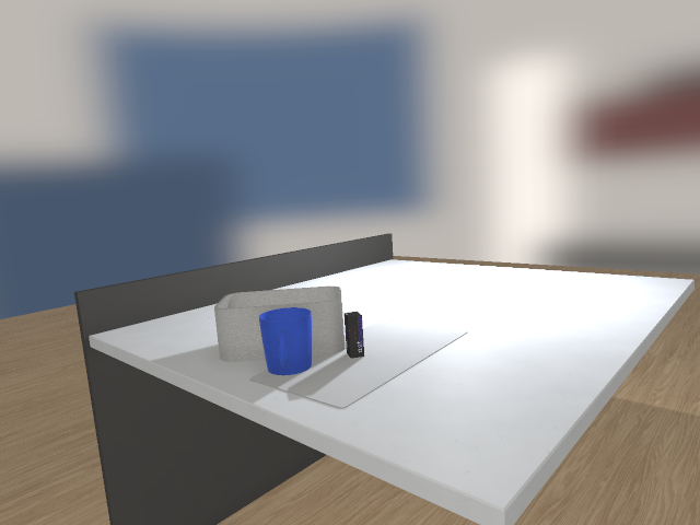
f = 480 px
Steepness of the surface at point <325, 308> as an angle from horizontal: 90 degrees
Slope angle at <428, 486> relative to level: 89 degrees
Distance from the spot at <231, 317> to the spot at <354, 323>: 22.4 cm
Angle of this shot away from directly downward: 81 degrees
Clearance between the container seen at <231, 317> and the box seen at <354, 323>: 1.5 cm
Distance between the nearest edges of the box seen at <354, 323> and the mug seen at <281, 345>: 6.4 cm
